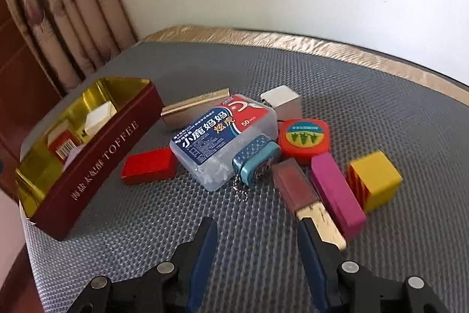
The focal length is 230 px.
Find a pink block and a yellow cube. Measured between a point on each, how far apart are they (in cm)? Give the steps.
Pink block: pixel (327, 179), depth: about 15.1 cm
Yellow cube: pixel (373, 179), depth: about 13.7 cm
Difference in the image plane: about 2.8 cm
Depth difference = 15.1 - 13.7 = 1.4 cm
Straight-line distance = sqrt(difference in the image plane^2 + depth difference^2) = sqrt(2.8^2 + 1.4^2) = 3.1 cm
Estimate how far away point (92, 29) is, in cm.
62.7
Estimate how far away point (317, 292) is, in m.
0.070
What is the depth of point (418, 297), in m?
0.052
